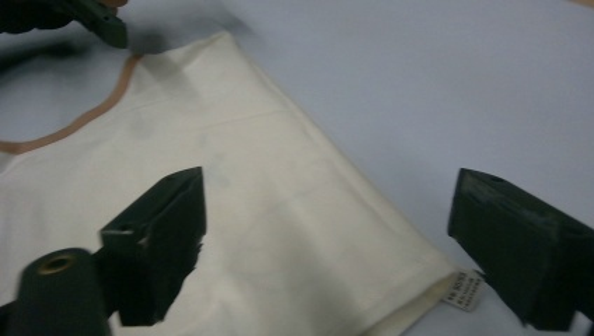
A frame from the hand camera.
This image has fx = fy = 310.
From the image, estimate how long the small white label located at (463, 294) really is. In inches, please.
Looks like 0.7 in.
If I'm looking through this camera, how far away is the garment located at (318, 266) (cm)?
I'd estimate 15.2 cm.
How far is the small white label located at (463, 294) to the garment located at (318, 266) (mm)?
Roughly 66 mm in a straight line.
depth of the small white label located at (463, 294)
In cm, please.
I'd say 13.6 cm.
